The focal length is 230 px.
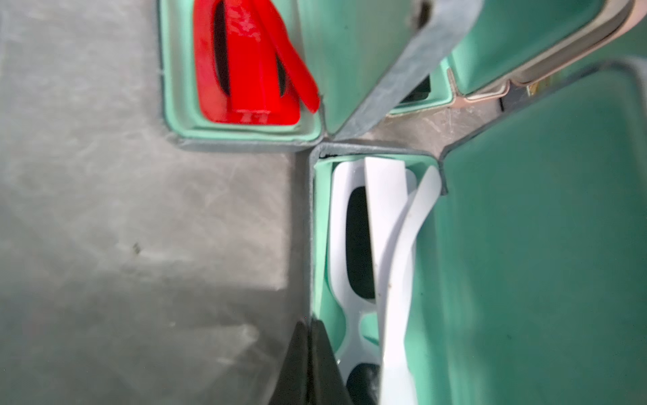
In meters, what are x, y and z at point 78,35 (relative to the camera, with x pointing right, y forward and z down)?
(-0.091, 0.086, -0.060)

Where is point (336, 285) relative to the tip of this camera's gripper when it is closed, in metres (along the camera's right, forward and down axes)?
(0.008, 0.002, -0.017)

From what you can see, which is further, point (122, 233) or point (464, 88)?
point (464, 88)

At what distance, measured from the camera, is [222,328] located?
9.2cm

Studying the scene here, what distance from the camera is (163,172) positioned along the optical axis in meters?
0.091

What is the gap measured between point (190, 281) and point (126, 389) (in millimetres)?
38

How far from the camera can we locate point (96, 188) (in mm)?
83

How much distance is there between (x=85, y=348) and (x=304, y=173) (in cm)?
10.1

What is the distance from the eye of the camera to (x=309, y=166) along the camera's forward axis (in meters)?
0.106

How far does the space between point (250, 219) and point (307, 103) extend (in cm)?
5.4

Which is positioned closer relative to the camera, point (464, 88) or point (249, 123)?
point (249, 123)

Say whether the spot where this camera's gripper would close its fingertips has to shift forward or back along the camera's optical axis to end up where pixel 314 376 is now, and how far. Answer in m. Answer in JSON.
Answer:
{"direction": "back", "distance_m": 0.029}

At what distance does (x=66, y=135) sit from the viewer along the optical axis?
8.1 cm

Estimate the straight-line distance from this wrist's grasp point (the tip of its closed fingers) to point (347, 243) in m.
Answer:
0.036

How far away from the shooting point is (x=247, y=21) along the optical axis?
90 mm

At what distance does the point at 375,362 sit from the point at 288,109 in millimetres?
105

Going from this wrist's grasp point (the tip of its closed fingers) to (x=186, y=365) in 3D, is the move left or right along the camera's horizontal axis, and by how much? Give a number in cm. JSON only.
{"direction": "left", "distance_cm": 5.0}

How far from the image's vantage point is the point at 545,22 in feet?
0.323

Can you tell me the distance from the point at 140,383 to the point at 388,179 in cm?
12.1

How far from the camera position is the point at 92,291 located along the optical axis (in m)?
0.078

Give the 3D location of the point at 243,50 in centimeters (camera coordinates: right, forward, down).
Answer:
(-2.9, 9.0, -5.7)

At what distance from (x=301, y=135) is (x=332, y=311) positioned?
7.4 centimetres

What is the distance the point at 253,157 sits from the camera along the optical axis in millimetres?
106

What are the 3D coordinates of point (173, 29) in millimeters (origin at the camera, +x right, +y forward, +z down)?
(-57, 90, -65)
